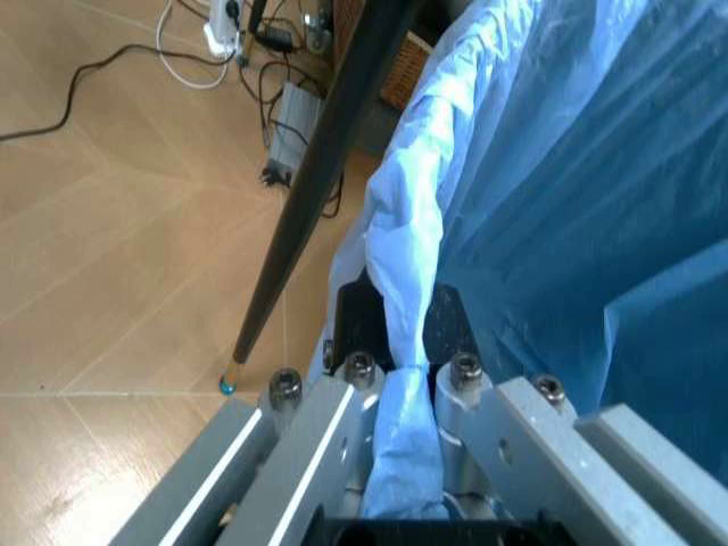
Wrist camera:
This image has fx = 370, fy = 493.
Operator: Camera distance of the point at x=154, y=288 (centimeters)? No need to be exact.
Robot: 76 cm
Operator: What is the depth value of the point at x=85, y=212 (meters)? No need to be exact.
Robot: 0.76 m
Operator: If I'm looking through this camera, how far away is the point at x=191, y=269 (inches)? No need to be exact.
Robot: 32 in
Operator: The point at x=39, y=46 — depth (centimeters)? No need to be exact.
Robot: 86 cm
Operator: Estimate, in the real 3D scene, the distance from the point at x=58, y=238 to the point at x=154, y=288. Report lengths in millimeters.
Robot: 189 mm
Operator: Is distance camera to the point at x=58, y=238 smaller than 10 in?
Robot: Nope
